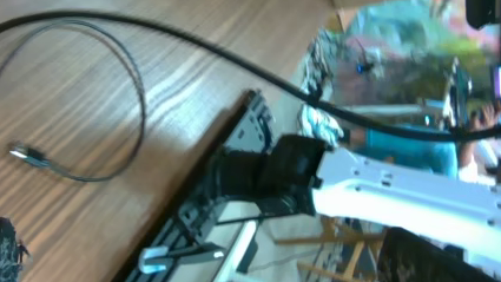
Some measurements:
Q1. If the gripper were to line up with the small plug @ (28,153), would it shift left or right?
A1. left

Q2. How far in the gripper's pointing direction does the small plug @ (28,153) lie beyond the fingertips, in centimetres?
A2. 22

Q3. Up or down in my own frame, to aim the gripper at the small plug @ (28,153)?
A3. down

